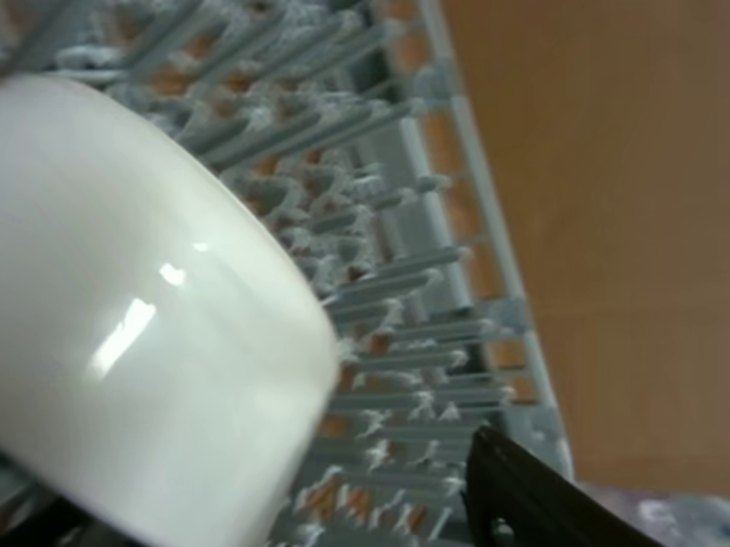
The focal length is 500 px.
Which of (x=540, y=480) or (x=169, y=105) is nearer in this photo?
(x=540, y=480)

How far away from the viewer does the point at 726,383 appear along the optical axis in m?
0.507

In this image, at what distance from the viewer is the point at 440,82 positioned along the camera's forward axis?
0.367m

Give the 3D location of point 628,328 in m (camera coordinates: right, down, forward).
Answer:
(0.274, 0.058, 0.537)

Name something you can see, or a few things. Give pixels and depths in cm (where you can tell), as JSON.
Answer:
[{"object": "dish rack", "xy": [434, 274], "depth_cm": 39.9}, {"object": "white bowl", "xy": [70, 318]}]

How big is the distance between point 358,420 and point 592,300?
0.335 m

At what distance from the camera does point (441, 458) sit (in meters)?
0.398

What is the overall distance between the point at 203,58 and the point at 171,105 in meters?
0.034

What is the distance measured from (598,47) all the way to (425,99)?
224 mm

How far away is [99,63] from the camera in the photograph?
0.746ft

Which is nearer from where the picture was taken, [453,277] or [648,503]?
[453,277]

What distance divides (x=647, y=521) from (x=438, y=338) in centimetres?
38.6

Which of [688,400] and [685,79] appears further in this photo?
[688,400]

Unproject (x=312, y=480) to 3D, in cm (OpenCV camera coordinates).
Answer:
(-3.2, 12.5, 29.5)

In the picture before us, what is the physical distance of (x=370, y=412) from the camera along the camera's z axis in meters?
0.334

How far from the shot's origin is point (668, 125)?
474 millimetres

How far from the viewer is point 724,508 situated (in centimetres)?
54.0

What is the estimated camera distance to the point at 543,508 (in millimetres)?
66
